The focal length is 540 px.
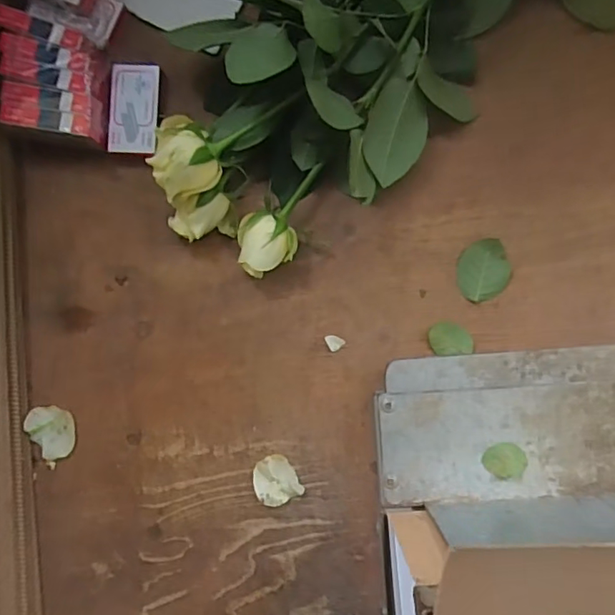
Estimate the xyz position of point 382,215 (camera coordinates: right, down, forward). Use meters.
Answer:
(0.058, -0.072, 0.419)

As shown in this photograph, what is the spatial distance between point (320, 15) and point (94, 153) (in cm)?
20.5

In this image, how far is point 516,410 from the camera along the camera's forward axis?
38.3cm

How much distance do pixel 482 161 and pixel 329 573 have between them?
0.338 metres

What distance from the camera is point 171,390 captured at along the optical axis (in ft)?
1.377

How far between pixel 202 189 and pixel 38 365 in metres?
0.196

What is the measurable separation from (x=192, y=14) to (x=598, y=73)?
32.9 cm

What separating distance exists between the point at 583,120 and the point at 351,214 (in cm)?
19.7

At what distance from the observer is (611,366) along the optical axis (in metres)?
0.388

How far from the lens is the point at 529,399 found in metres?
0.384

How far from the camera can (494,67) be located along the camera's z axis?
421mm

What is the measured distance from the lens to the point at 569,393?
1.257 feet

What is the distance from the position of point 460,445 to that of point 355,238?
173mm

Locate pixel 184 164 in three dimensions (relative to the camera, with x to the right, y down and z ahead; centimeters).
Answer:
(-8.4, -9.7, 36.5)

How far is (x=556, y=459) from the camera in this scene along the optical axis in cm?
38.0

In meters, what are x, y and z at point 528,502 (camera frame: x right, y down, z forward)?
(0.154, 0.135, 0.371)

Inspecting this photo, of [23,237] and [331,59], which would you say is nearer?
[331,59]

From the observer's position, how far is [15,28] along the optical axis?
40.1cm

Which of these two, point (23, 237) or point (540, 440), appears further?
point (23, 237)

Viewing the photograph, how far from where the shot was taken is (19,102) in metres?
0.407
